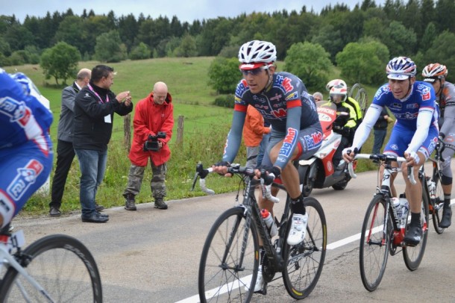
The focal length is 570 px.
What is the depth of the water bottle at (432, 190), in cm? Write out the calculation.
Endpoints: (430, 179), (434, 198)
Physical size ≈ 25.3 cm
Apparent size = √((434 - 430)² + (198 - 179)²) = 19 px
Depth = focal length · physical size / apparent size = 570 · 25.3 / 19 = 759.0 cm
